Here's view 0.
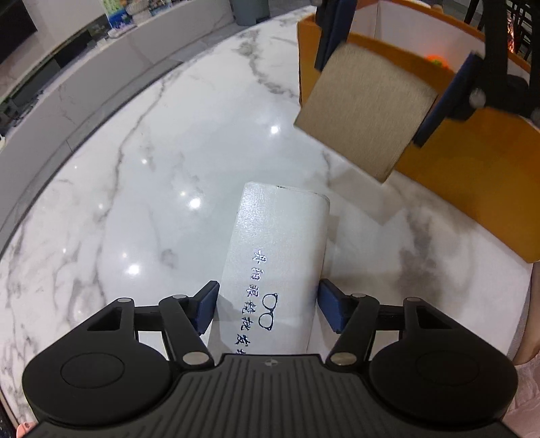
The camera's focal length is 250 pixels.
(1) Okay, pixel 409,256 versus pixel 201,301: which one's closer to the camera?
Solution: Pixel 201,301 is in front.
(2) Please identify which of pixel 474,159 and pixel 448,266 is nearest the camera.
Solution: Pretty sure it's pixel 474,159.
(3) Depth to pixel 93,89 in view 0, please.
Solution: Estimated at 1.02m.
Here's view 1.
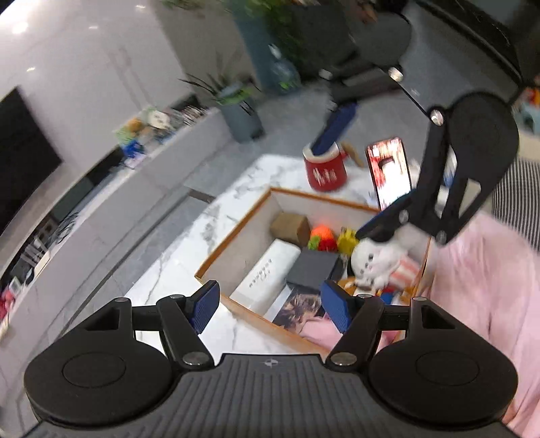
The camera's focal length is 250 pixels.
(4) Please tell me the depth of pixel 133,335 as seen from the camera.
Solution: About 0.06m.
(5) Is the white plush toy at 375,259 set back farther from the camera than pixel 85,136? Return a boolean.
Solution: false
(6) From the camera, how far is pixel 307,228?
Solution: 0.46m, roughly.
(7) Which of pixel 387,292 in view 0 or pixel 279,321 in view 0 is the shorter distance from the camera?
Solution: Pixel 279,321 in view 0 is nearer the lens.
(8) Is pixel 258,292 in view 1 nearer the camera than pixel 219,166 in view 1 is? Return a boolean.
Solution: true
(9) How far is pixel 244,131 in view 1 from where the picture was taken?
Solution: Its depth is about 1.84m.
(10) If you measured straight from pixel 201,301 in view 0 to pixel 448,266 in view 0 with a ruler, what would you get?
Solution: Best guess: 0.19m.
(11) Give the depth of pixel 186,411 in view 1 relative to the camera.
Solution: About 0.04m from the camera.
